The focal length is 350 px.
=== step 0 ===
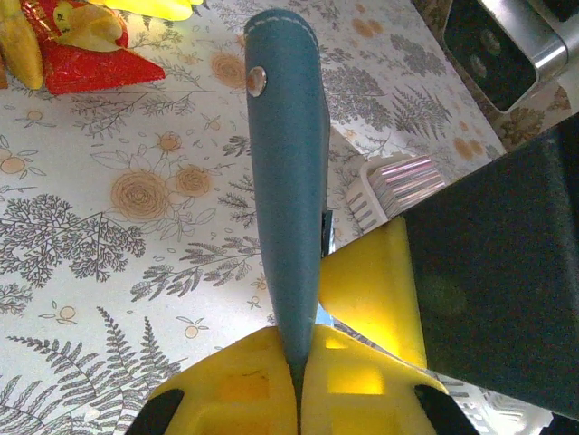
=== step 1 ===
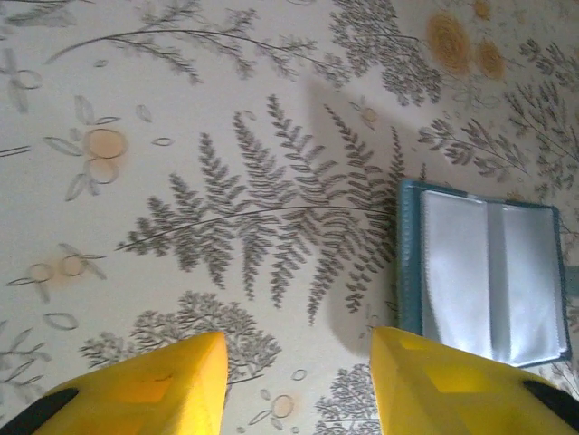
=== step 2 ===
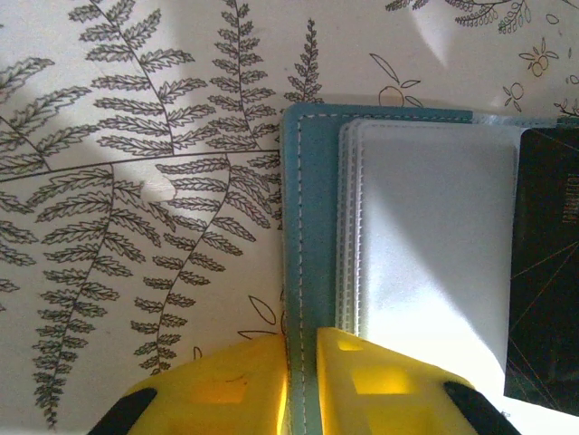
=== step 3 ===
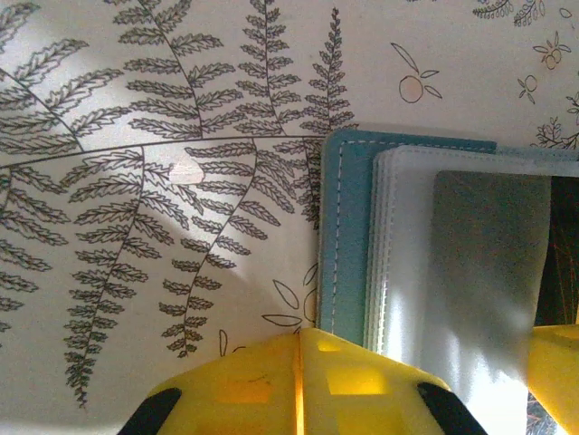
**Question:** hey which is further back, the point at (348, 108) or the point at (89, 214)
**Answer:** The point at (348, 108)

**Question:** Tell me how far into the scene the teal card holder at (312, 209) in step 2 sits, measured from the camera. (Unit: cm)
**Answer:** Approx. 9 cm

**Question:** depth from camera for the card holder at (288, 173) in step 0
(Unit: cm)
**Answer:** Approx. 8 cm

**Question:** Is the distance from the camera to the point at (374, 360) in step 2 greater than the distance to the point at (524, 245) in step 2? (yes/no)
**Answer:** No

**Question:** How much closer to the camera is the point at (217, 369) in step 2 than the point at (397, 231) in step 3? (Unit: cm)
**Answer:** 2 cm

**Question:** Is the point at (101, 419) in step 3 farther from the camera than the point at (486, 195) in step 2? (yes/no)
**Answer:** No

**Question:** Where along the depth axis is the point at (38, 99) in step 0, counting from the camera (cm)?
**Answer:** Approx. 25 cm

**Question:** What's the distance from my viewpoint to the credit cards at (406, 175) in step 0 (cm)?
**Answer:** Approx. 33 cm

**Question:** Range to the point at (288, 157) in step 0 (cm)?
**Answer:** Approx. 8 cm

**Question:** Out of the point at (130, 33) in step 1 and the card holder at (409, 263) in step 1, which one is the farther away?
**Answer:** The card holder at (409, 263) in step 1

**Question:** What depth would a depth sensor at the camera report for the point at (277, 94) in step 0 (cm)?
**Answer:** Approx. 8 cm

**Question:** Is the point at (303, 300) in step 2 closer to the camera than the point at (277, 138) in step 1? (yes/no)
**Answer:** Yes

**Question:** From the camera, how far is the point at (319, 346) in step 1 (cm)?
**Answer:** Approx. 15 cm

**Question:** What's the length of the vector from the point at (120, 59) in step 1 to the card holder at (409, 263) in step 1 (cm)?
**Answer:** Approx. 15 cm

